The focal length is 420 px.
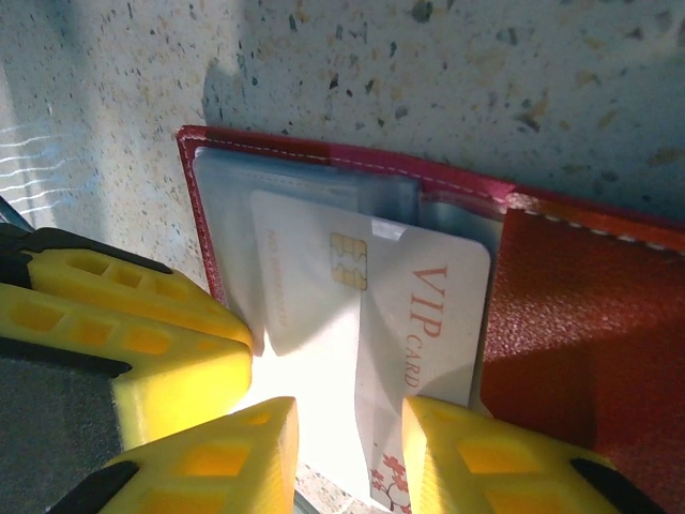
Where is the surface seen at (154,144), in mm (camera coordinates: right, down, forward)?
(-68, -42, 149)

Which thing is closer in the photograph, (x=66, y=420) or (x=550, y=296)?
(x=550, y=296)

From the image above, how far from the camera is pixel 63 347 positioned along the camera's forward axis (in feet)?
0.285

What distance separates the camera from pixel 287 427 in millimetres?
78

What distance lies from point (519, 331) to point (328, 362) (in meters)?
0.053

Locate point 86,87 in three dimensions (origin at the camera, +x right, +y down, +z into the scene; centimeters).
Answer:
(-10.8, -7.3, 17.4)

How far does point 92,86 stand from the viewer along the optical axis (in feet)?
0.551

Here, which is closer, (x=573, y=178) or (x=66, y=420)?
(x=573, y=178)

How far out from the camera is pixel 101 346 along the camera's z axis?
0.092 meters

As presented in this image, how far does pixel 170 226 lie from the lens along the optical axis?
0.169m

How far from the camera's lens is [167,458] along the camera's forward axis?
65 mm

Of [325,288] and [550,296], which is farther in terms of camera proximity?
[325,288]

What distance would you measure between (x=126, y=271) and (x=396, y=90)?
0.096 meters

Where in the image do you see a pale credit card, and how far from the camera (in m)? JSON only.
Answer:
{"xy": [353, 322], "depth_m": 0.094}

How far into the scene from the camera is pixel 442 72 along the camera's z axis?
0.222 ft

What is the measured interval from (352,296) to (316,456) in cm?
7.1

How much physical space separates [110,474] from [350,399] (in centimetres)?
5.9

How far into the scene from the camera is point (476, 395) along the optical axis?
0.080 metres
